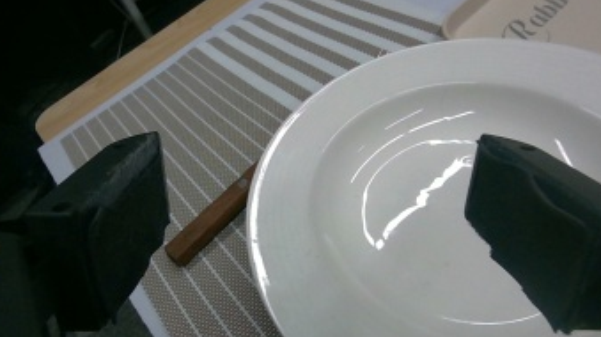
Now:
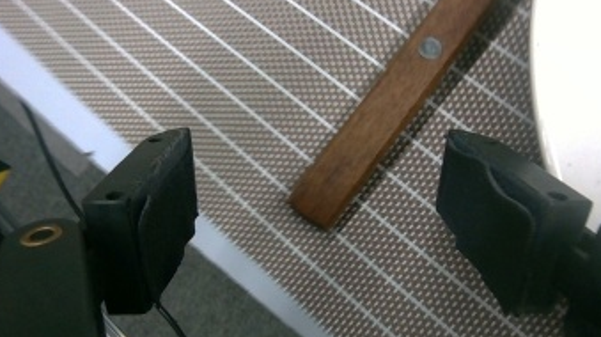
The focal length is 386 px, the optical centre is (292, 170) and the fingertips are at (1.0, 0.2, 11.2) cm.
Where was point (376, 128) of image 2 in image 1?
[211, 215]
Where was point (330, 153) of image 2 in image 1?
[190, 224]
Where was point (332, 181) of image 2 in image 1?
[186, 238]
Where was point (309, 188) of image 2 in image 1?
[175, 240]
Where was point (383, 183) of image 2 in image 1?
[216, 248]
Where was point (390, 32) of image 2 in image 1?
[232, 175]
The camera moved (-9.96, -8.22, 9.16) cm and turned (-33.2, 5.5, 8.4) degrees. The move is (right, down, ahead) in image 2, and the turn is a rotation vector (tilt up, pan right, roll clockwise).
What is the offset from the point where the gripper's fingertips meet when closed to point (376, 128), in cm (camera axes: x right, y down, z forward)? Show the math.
Same point in image 1: (211, 215)
Lens distortion: small
Without the rotation = (211, 215) rotated by (33.2, -5.5, -8.4) degrees = (150, -7)
Shift in x = 150 - 376 = -226 px
Pixels from centre = 150 - 292 = -142 px
Depth = (focal length * move right - pixels from centre * move ahead) / shift = (386 * (-9.96) - (-142) * 9.16) / (-226) = (-3844.56 - (-1300.72)) / (-226) = -2543.84 / (-226) = 11.3 cm
Right of the camera = (x - centre x) * depth / focal length = (376 - 292) * 11.3 / 386 = 2.5 cm
Down from the camera = (y - centre y) * depth / focal length = (128 - 170) * 11.3 / 386 = -1.2 cm
Offset = (right, down, depth) - fingertips = (2.5, -1.2, 11.3) - (1.0, 0.2, 11.2) = (1.5, -1.4, 0.1) cm
Is that point where the fingertips would close? maybe
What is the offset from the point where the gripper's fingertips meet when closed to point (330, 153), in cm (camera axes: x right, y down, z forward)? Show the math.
Same point in image 1: (190, 224)
Lens distortion: small
Without the rotation = (190, 224) rotated by (33.2, -5.5, -8.4) degrees = (130, 7)
Shift in x = 130 - 330 = -200 px
Pixels from centre = 130 - 292 = -162 px
Depth = (focal length * move right - pixels from centre * move ahead) / shift = (386 * (-9.96) - (-162) * 9.16) / (-200) = (-3844.56 - (-1483.92)) / (-200) = -2360.64 / (-200) = 11.8 cm
Right of the camera = (x - centre x) * depth / focal length = (330 - 292) * 11.8 / 386 = 1.2 cm
Down from the camera = (y - centre y) * depth / focal length = (153 - 170) * 11.8 / 386 = -0.5 cm
Offset = (right, down, depth) - fingertips = (1.2, -0.5, 11.8) - (1.0, 0.2, 11.2) = (0.2, -0.7, 0.6) cm
Is that point where the fingertips would close? maybe
